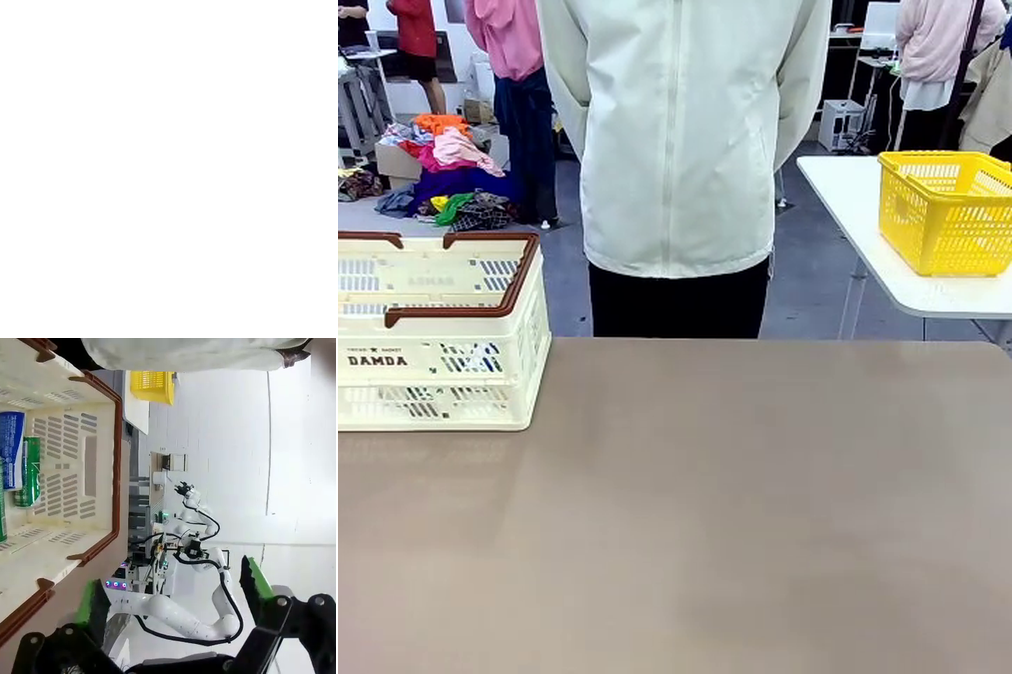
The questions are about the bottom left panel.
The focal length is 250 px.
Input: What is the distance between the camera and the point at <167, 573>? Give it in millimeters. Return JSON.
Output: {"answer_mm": 3205}
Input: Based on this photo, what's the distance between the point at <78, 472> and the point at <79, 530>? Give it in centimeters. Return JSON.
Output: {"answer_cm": 10.5}
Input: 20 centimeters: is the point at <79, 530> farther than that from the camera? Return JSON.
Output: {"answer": true}
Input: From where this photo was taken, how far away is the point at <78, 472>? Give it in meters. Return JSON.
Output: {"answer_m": 0.441}
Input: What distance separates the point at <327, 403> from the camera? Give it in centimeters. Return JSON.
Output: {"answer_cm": 408.8}
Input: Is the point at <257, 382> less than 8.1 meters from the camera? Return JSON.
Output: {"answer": true}
